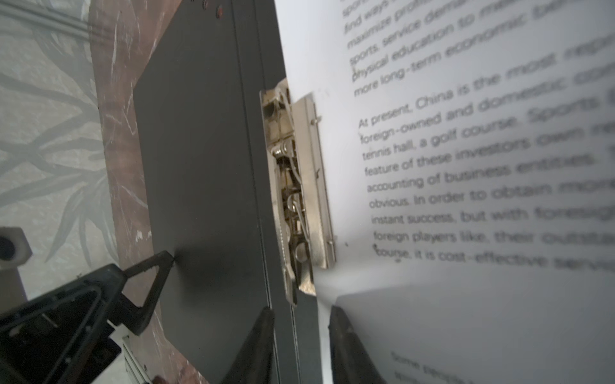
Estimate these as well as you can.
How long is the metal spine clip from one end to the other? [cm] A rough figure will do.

10 cm

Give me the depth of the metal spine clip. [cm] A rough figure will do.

10 cm

